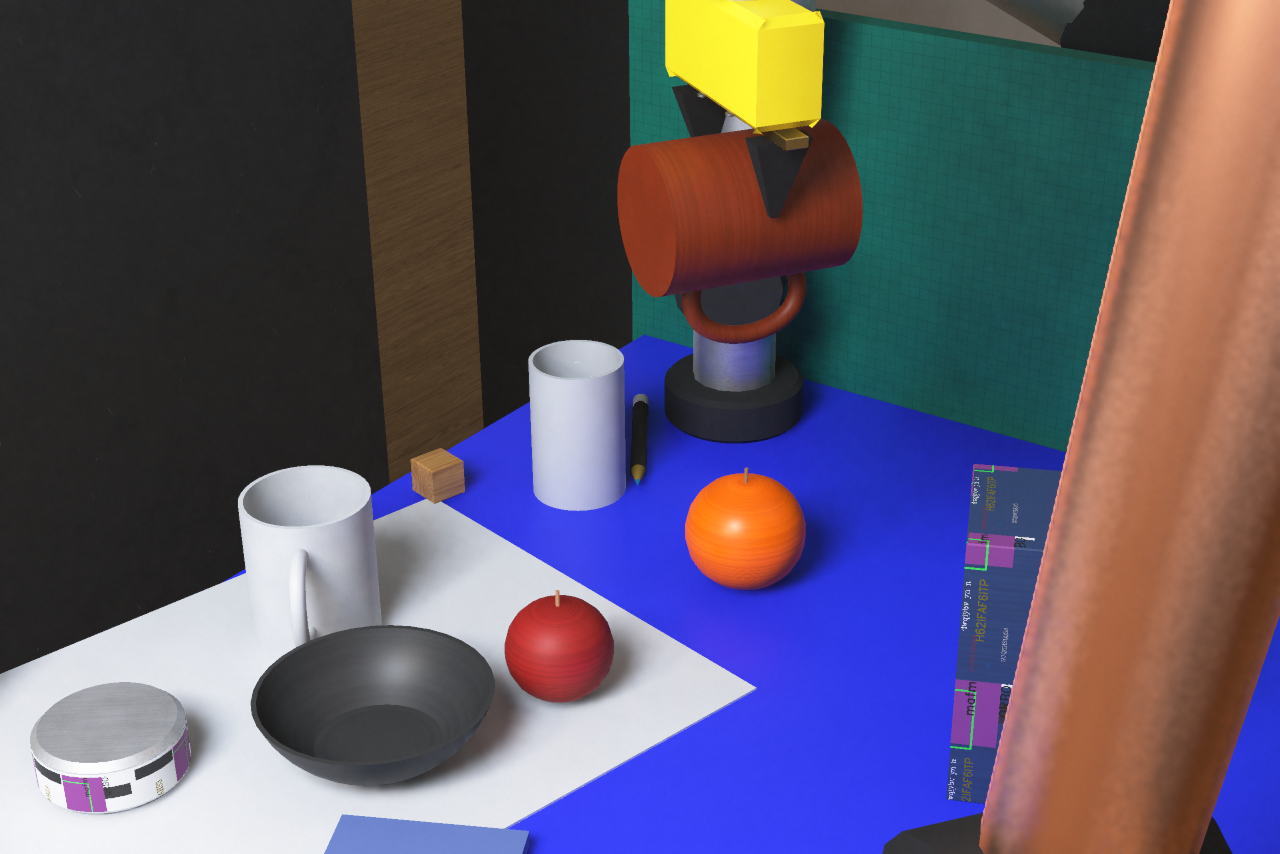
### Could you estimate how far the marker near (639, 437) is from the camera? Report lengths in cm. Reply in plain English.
Roughly 141.3 centimeters from the viewpoint.

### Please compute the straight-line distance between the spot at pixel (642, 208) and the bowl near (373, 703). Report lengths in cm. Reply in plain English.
About 35.7 centimeters apart.

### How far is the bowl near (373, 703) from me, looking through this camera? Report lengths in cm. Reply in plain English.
Around 111.9 centimeters.

